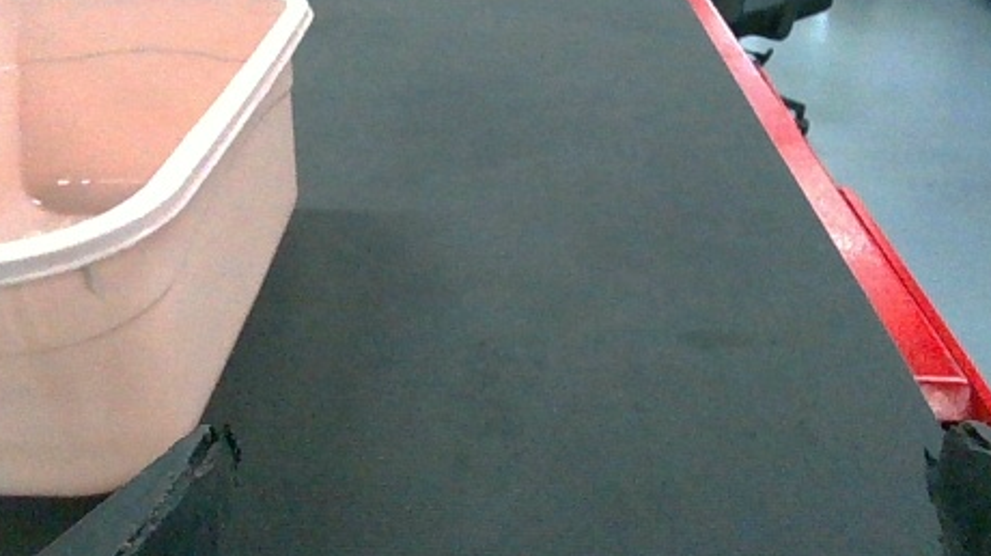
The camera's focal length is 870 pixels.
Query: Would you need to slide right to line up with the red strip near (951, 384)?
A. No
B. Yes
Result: B.
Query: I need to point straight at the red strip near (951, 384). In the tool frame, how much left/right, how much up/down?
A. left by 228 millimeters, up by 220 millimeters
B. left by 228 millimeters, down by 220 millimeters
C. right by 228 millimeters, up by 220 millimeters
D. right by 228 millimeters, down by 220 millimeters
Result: D.
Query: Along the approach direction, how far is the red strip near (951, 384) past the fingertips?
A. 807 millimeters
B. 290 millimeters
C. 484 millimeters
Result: B.
